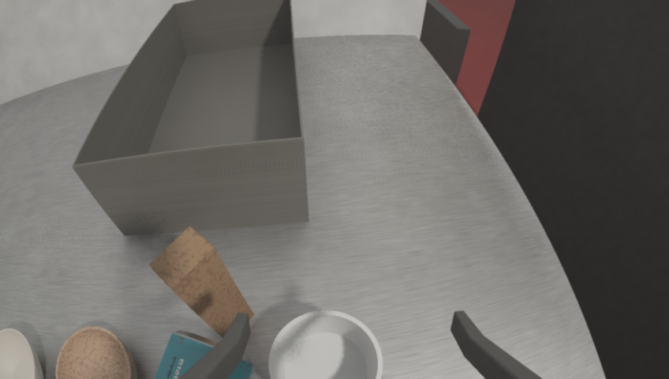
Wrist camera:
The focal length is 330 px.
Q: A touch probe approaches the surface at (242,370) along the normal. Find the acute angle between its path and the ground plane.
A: around 22 degrees
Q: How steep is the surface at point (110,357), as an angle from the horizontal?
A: around 0 degrees
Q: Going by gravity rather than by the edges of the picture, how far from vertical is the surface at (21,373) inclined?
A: around 90 degrees
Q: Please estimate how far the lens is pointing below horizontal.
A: around 51 degrees
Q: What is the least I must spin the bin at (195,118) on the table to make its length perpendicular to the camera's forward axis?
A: around 82 degrees
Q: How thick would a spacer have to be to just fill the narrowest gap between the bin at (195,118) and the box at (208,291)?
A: around 0.077 meters
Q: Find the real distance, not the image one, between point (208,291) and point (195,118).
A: around 0.317 meters
